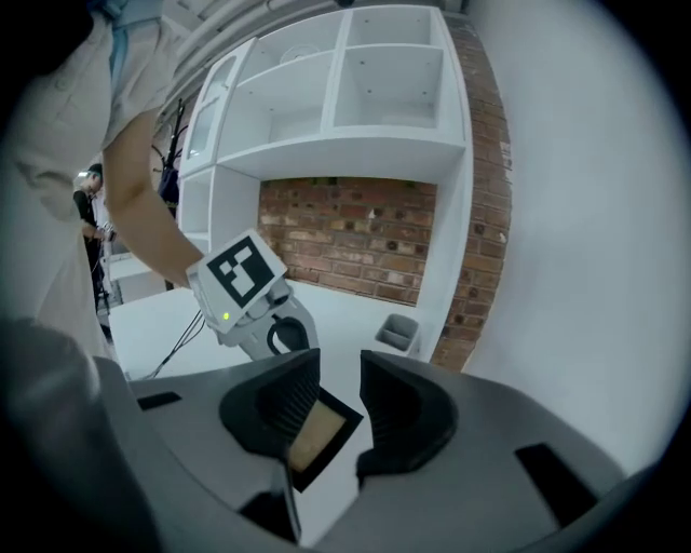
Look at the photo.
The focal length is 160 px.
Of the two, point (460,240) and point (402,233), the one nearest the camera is point (460,240).
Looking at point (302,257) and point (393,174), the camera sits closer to point (393,174).
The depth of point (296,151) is thirty-six centimetres.
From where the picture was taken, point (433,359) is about sixty-three centimetres away.
